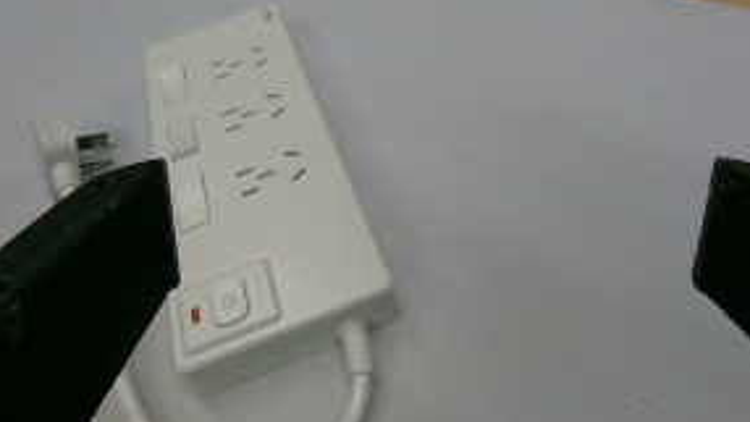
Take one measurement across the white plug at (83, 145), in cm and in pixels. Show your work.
True size: about 3.7 cm
Edge pixels: (40, 160), (109, 136)
Size in the image = sqrt((109 - 40)^2 + (160 - 136)^2) = 73 px
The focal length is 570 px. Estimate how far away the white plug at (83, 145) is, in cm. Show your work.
Distance from the camera = focal length * true size / size in the image = 570 * 3.7 / 73 = 28.9 cm
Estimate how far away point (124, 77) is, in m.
0.370
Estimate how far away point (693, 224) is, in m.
0.238
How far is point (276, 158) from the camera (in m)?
0.265
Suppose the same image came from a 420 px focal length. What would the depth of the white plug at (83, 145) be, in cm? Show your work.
Distance from the camera = focal length * true size / size in the image = 420 * 3.7 / 73 = 21.3 cm
